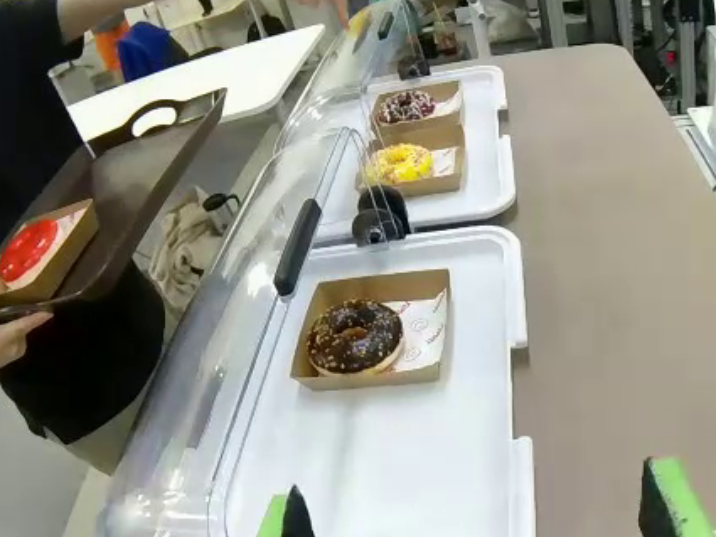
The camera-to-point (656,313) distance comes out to 0.527 m.
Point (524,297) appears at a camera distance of 0.594 m.
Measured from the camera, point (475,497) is 0.434 m away.
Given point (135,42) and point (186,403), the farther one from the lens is point (135,42).
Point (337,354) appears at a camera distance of 0.559 m.
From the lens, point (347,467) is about 0.491 m away.
